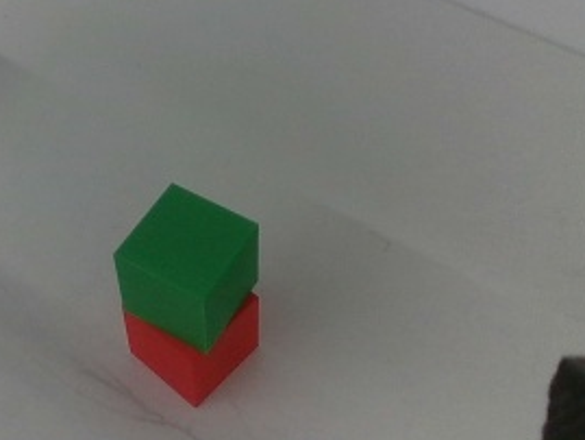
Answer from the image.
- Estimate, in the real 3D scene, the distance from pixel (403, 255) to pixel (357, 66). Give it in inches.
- 6.1 inches
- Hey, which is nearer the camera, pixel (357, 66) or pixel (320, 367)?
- pixel (320, 367)
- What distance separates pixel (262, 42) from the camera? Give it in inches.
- 26.8 inches
